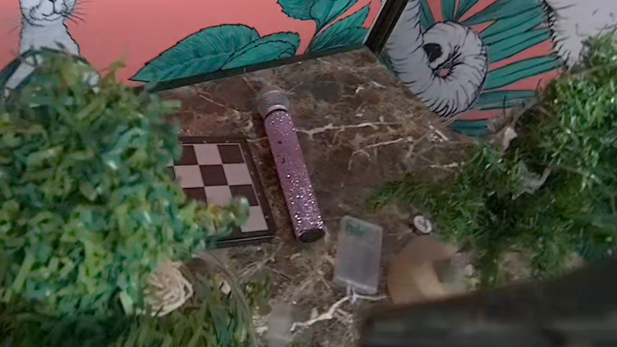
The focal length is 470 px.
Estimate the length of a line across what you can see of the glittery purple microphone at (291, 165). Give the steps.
Actual span ~ 22.5 cm
Endpoints: (269, 90), (313, 241)
Apparent span = sqrt((313 - 269)**2 + (241 - 90)**2) = 157 px
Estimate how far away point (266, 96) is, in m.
0.704
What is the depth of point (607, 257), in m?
0.076
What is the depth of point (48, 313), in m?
0.114
